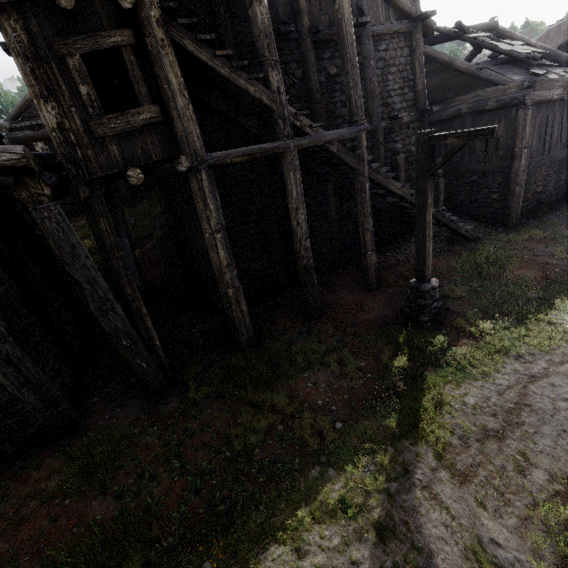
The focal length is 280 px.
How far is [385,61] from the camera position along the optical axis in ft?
33.1

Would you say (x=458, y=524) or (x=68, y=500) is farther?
(x=68, y=500)

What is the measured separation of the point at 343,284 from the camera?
1045 cm

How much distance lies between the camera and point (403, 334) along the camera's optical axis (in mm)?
7191

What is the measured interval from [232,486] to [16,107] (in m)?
24.6

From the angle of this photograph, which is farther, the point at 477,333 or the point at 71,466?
the point at 477,333

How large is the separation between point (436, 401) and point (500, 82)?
1318cm

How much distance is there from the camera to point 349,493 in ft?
14.1

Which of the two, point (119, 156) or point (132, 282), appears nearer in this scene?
point (119, 156)

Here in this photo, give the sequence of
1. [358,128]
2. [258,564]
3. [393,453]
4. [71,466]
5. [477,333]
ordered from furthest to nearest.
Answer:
1. [358,128]
2. [477,333]
3. [71,466]
4. [393,453]
5. [258,564]

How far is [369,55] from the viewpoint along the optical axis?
31.5 ft

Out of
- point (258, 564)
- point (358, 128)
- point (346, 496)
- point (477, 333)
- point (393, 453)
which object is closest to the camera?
point (258, 564)

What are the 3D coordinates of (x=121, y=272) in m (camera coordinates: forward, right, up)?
(6.21, -3.56, 0.26)

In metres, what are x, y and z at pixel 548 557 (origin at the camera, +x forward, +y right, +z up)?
(3.35, 3.11, -3.23)

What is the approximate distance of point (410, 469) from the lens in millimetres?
4441

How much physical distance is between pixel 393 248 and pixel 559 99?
357 inches

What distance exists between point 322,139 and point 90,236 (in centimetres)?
1368

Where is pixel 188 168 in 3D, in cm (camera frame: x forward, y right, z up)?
(617, -207, 252)

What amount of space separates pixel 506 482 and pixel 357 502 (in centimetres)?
217

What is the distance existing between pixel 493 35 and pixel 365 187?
39.2 feet

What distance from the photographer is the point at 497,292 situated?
27.9ft

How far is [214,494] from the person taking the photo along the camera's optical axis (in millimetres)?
4691

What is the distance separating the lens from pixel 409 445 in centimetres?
483
